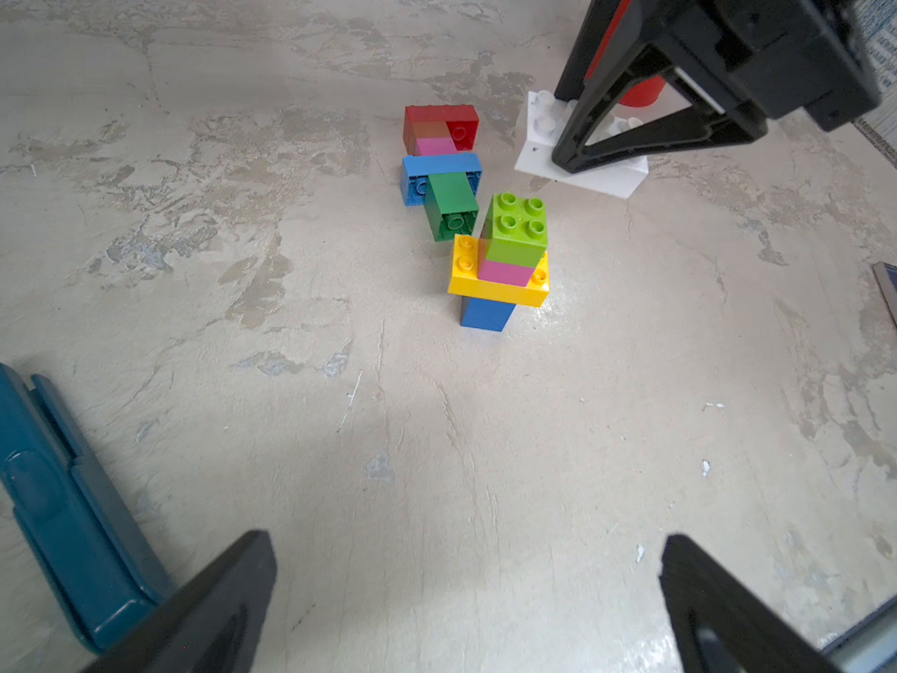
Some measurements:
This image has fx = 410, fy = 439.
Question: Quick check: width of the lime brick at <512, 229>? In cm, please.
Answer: 3.5 centimeters

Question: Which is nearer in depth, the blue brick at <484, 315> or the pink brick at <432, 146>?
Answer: the blue brick

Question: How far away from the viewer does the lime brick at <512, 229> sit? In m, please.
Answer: 0.220 meters

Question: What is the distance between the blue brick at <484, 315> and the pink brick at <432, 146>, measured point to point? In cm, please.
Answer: 14.6 centimeters

